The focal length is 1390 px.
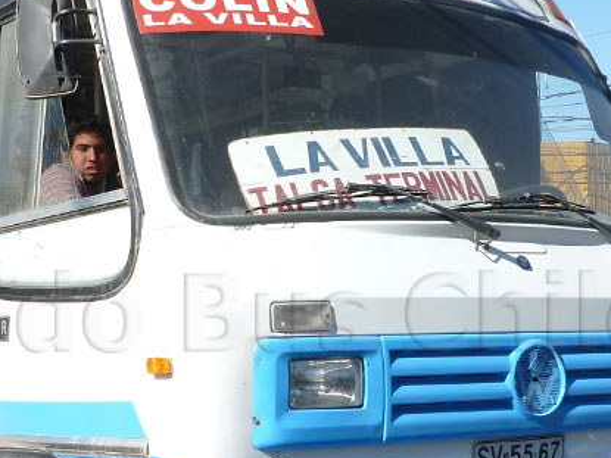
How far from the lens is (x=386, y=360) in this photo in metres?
4.26

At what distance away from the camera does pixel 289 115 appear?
4659mm

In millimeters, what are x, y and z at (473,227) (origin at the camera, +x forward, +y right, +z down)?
(4594, 546, -3)

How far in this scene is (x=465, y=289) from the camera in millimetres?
4487

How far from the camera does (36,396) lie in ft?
15.8

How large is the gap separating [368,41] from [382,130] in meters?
0.36

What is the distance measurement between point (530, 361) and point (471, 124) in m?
0.95

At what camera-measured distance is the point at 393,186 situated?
15.2 ft

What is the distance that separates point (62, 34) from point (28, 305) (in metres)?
0.98

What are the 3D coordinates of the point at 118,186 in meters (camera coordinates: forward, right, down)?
(4.53, -0.61, -0.14)

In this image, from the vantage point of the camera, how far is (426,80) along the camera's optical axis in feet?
16.6

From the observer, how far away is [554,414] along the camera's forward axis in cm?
459

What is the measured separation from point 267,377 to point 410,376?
19.6 inches

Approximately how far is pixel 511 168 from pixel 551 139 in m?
0.34

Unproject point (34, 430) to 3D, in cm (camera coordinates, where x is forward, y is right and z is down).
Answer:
(479, -95, 71)

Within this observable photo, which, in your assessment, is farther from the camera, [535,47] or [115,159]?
[535,47]

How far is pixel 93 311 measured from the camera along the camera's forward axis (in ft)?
14.8

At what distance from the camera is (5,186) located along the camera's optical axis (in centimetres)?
523

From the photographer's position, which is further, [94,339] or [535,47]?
[535,47]

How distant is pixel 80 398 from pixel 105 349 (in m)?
0.21
